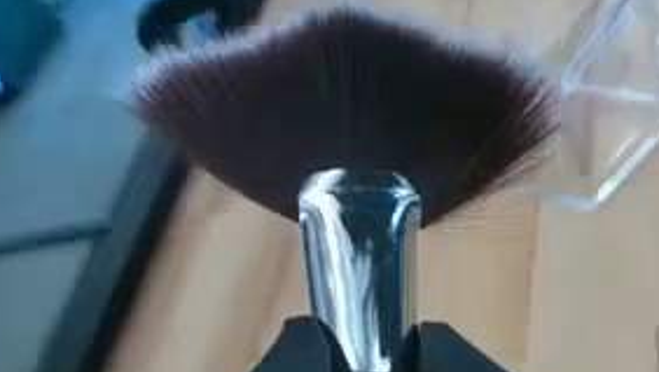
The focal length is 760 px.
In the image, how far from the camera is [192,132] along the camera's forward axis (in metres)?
0.124

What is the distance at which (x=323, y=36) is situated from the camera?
12.9 cm

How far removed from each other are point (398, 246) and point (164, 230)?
14.23 inches

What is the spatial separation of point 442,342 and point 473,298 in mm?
208

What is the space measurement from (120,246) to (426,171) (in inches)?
13.64

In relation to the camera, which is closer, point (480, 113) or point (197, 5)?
point (480, 113)

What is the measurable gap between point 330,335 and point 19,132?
10.731ft

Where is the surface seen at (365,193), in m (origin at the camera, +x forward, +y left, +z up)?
(0.110, -0.005, -0.001)

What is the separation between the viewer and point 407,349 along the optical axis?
0.097m

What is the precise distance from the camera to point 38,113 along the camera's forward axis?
3.118 m

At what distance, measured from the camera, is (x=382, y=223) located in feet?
0.349

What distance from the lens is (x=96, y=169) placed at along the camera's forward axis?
2.505m

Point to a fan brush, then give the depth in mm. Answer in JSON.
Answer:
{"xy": [347, 108], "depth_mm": 124}

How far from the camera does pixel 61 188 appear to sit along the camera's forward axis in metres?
2.568

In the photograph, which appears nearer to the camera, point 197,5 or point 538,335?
point 538,335

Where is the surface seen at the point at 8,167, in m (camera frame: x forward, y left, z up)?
(2.939, 1.266, 0.073)

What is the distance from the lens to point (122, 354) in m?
0.396

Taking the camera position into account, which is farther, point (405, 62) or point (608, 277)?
point (608, 277)
